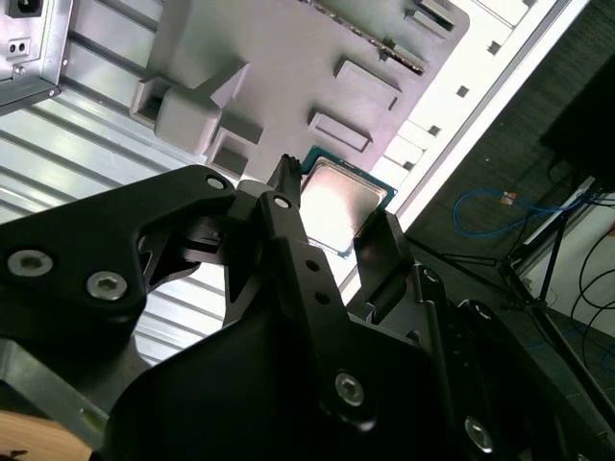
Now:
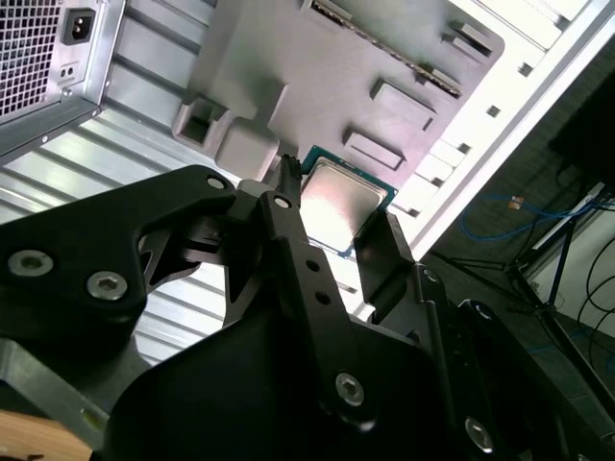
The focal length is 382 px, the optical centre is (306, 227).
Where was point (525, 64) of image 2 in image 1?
[493, 42]
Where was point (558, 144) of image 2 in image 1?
[550, 139]
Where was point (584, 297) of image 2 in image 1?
[577, 293]
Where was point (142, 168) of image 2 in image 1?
[106, 152]
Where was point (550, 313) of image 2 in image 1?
[541, 309]
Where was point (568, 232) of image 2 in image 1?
[560, 228]
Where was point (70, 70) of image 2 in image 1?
[21, 46]
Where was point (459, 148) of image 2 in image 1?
[429, 130]
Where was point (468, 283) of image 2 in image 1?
[461, 280]
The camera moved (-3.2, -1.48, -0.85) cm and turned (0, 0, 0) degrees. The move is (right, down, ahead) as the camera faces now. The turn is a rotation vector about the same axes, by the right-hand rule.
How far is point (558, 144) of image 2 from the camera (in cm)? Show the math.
Match in image 1: (550, 139)
Lens distortion: small
With the camera's turn undone = (550, 139) rotated by (0, 0, 0) degrees = (550, 139)
Parallax in x = 550 − 558 = -8 px, too small to triangulate
Estimated depth ≈ 119.7 cm
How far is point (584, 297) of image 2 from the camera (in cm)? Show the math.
Match in image 1: (577, 293)
Lens distortion: small
With the camera's turn undone = (577, 293) rotated by (0, 0, 0) degrees = (577, 293)
Parallax in x = 577 − 584 = -7 px, too small to triangulate
Estimated depth ≈ 138.1 cm
